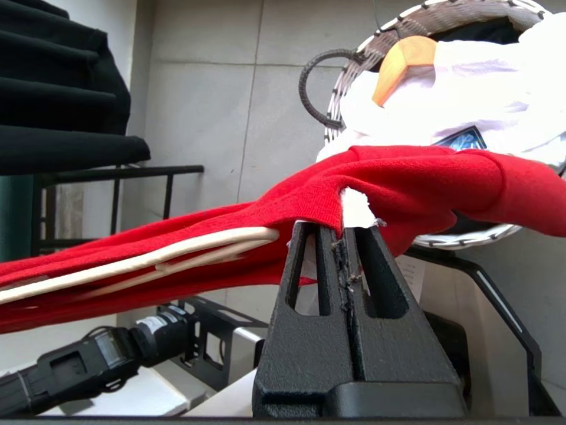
How far is the point at 525,260 from me, looking through this camera?
Answer:
775 mm
Can you tell how far the point at 160,132 is from the camera?
Answer:
1559 mm
Is the point at 448,282 nearer to the point the photo was taken from than the point at 301,118?
Answer:
Yes
